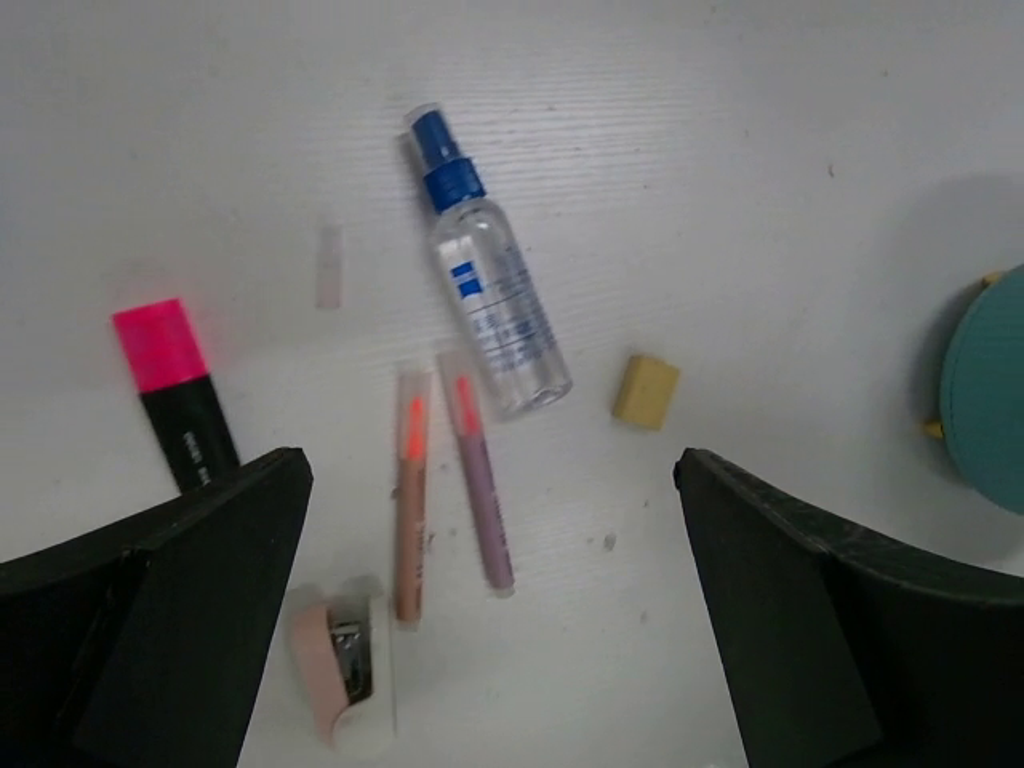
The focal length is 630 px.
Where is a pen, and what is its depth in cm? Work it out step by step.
Location: (456, 372)
Endpoints: (452, 350), (501, 593)
Span in the image = sqrt((501 - 452)^2 + (593 - 350)^2) = 248 px
Real span: about 11.6 cm
Distance = focal length * real span / span in the image = 630 * 11.6 / 248 = 29.5 cm
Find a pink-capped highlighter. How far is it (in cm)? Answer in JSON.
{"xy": [154, 332], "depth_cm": 23.9}
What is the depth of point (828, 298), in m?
0.327
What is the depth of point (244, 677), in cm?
11.7
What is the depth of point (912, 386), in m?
0.346
